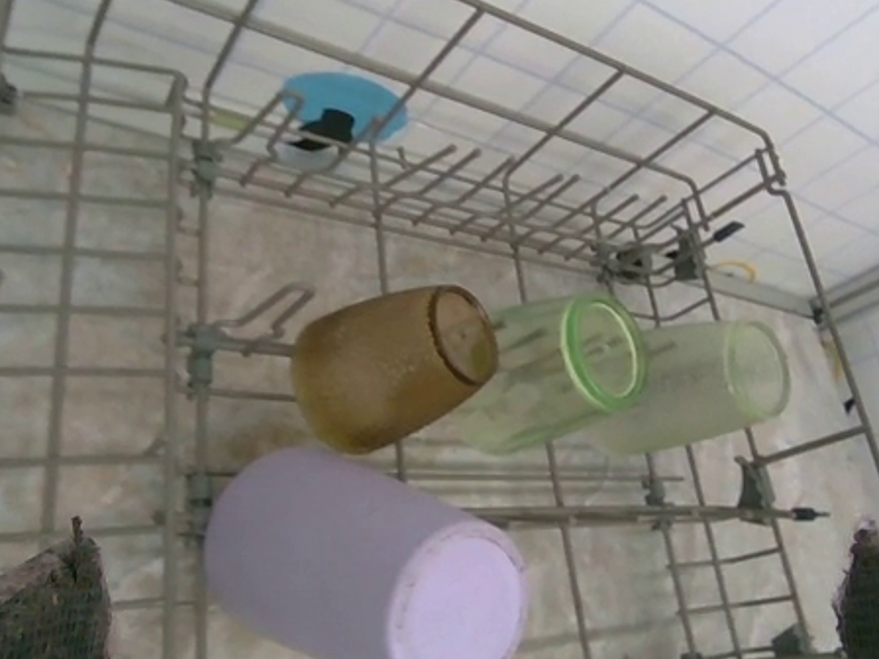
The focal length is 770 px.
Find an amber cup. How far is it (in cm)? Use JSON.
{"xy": [383, 365], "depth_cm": 33.8}
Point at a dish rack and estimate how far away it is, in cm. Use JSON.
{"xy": [83, 181], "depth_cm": 41.5}
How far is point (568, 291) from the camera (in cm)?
60.2
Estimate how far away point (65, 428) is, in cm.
35.8
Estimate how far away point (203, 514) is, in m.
0.338
